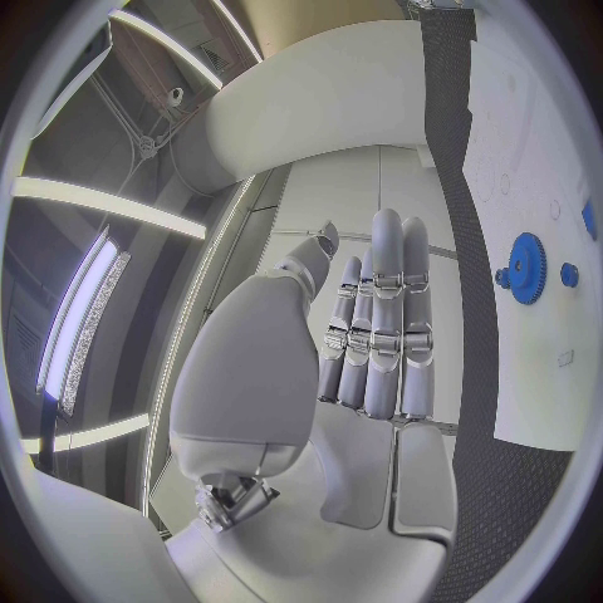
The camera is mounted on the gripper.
Which is closer: the spot at pixel 383,151, the spot at pixel 268,202? The spot at pixel 383,151
Distance of the spot at pixel 258,177 from camera < 1.2 m? True or false? False
Determine whether the spot at pixel 179,279 is positioned at a distance of less than 2 m from the camera. True or false? True
When you look at this picture and think about how far things are from the camera, which would you say is nearer, the spot at pixel 228,270 or the spot at pixel 431,176? The spot at pixel 431,176
Determine whether the spot at pixel 333,285 is positioned at a distance of less than 2 m from the camera. True or false? True
Work out how far the spot at pixel 228,270 is from the spot at pixel 268,202. About 0.89 m
Please give distance of the spot at pixel 383,151 from the spot at pixel 258,177. About 1.77 m
